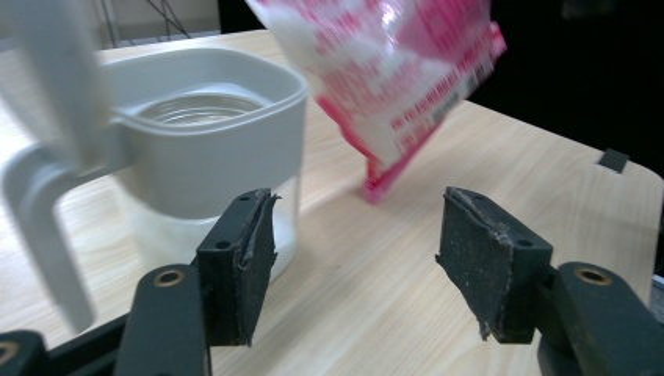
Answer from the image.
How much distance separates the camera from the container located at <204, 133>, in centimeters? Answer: 10.7 centimeters
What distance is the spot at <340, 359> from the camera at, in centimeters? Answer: 15.8 centimeters
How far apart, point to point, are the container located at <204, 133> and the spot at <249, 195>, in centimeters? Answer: 2.6 centimeters
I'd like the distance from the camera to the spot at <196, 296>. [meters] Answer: 0.062 meters
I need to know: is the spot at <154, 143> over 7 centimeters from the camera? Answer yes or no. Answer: yes
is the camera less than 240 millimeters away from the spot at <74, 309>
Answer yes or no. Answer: yes
